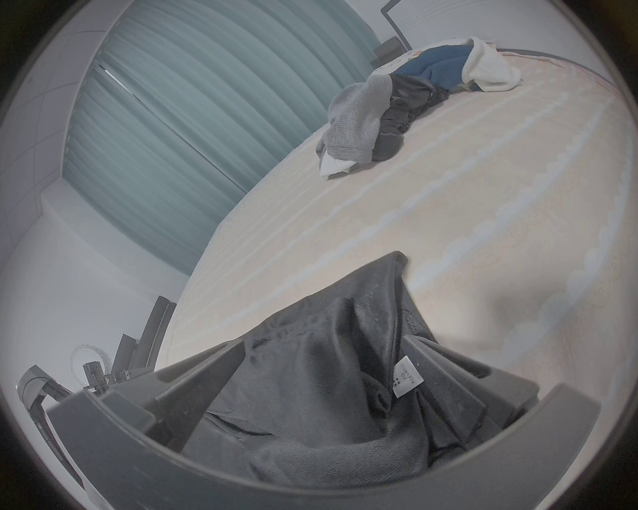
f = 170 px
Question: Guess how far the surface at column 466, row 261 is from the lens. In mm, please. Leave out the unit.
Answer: 101

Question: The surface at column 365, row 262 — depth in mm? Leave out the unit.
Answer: 162

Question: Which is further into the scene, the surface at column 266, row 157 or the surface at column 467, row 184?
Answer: surface at column 266, row 157

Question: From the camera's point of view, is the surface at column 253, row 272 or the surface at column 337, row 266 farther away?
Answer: surface at column 253, row 272

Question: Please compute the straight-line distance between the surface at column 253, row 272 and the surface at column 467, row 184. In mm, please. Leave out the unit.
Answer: 343

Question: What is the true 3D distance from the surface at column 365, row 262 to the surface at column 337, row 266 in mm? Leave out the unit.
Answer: 34

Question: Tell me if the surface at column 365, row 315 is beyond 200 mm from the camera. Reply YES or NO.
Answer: NO

